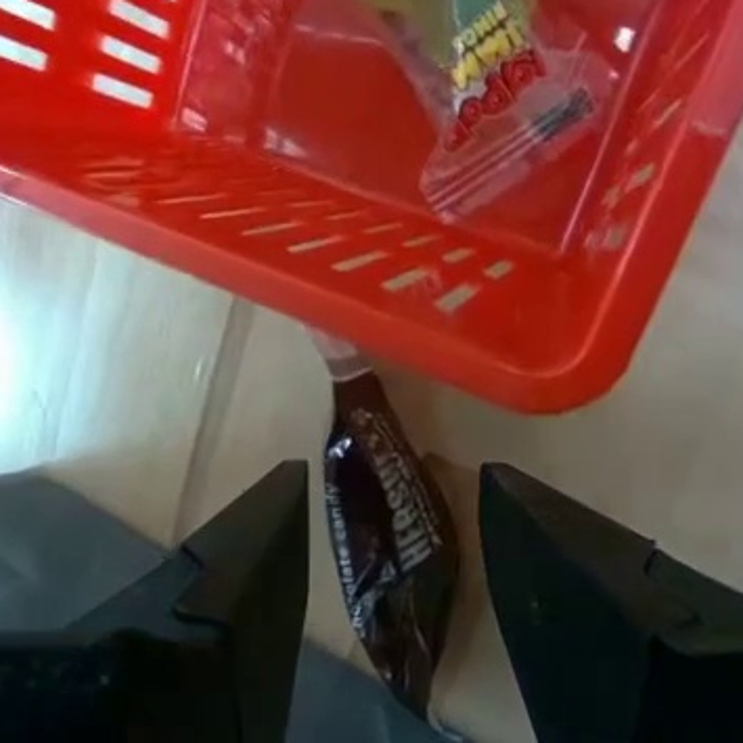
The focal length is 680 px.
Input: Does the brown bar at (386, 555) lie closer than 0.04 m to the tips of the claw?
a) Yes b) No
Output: a) Yes
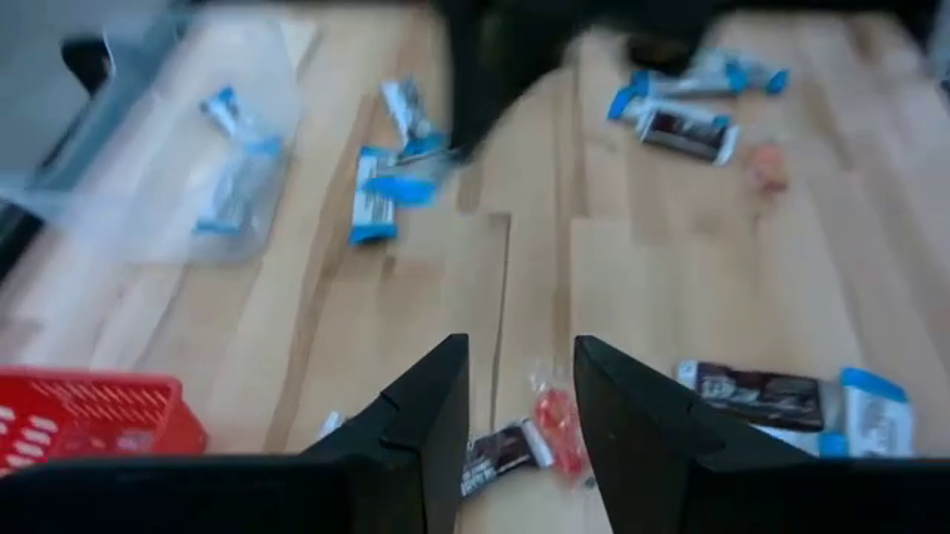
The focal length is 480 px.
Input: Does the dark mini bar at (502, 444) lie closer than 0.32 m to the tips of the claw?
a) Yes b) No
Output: a) Yes
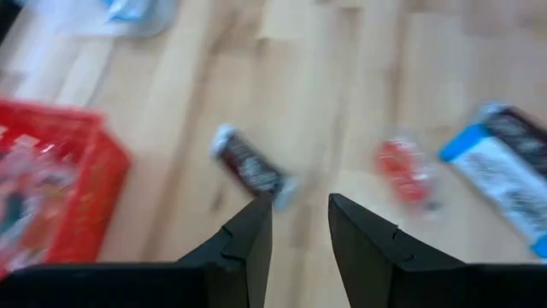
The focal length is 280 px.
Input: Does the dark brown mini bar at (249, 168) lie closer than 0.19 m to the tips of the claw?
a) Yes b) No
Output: a) Yes
